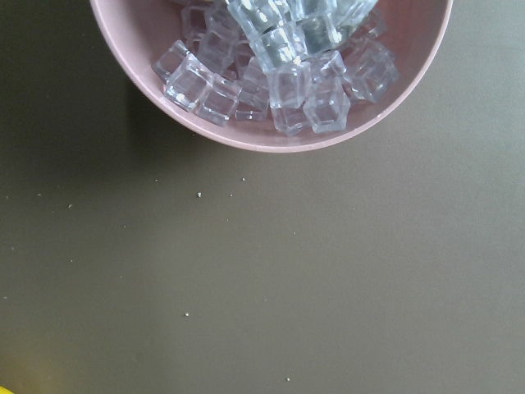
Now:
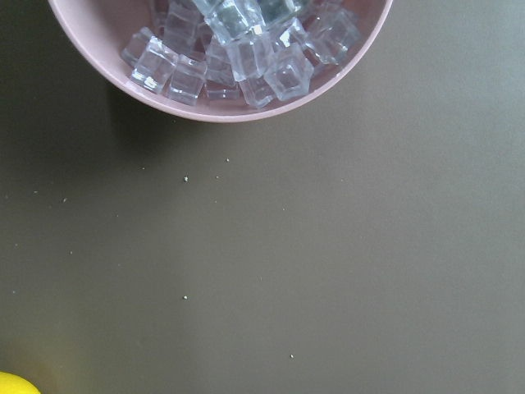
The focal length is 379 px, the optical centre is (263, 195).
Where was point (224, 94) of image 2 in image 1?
[251, 115]
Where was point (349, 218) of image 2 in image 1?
[357, 247]
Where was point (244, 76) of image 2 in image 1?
[280, 104]
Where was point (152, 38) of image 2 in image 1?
[188, 54]
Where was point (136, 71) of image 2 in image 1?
[172, 88]
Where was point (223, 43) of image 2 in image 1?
[265, 70]
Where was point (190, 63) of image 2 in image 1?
[223, 83]
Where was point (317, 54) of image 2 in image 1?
[353, 89]
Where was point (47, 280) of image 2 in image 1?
[42, 287]
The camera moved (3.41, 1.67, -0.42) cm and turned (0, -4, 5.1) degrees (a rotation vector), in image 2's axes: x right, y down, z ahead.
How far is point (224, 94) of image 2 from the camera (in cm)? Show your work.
In image 1: (251, 115)
Lens distortion: small
With the camera's turn undone = (251, 115) rotated by (0, 4, -5.1) degrees = (270, 115)
Shift in x = 270 - 224 = 46 px
Pixels from centre = 270 - 263 = 7 px
Depth = (focal length · move right - pixels from centre · move ahead) / shift = (379 · 3.41 - 7 · (-0.42)) / 46 = (1292.39 - (-2.94)) / 46 = 1295.33 / 46 = 28.2 cm
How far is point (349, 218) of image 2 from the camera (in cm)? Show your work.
In image 1: (357, 247)
Lens distortion: small
With the camera's turn undone = (357, 247) rotated by (0, 4, -5.1) degrees = (390, 238)
Shift in x = 390 - 349 = 41 px
Pixels from centre = 390 - 263 = 127 px
Depth = (focal length · move right - pixels from centre · move ahead) / shift = (379 · 3.41 - 127 · (-0.42)) / 41 = (1292.39 - (-53.34)) / 41 = 1345.73 / 41 = 32.8 cm
